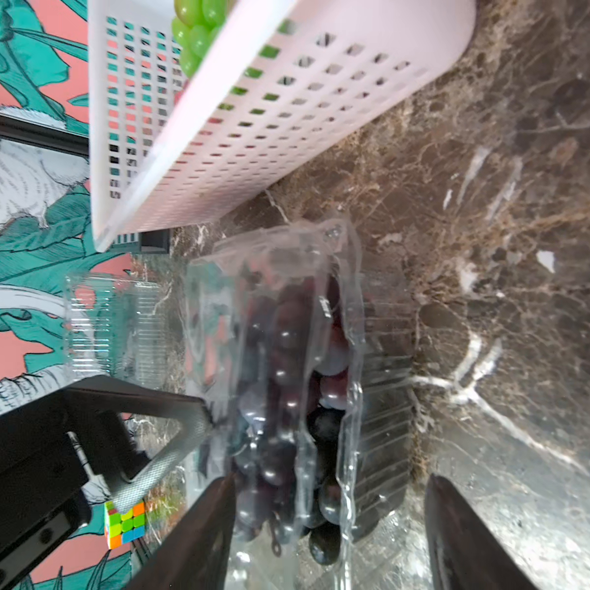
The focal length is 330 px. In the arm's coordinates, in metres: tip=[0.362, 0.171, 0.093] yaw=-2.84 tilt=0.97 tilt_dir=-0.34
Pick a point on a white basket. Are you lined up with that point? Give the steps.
White basket: at (361, 52)
Going straight down, the gripper lands at: (466, 433)
Gap right in the picture ~ -0.006 m
Gap up in the picture ~ 0.136 m
Picture right, in the arm's axes = (cos(yaw), sin(yaw)) = (cos(-2.84), sin(-2.84)) = (-0.955, -0.297)
Picture up, in the arm's axes = (-sin(yaw), cos(yaw)) = (0.297, -0.955)
Move = gap right * picture right + gap up * picture up = -0.006 * (-0.955, -0.297) + 0.136 * (0.297, -0.955) = (0.046, -0.128) m
Target = tip + move = (0.362, 0.171) + (0.046, -0.128) = (0.408, 0.043) m
Length of the move = sqrt(0.046**2 + (-0.128)**2) = 0.136 m
Lined up (within 0.02 m)? 0.136 >= 0.02, so no
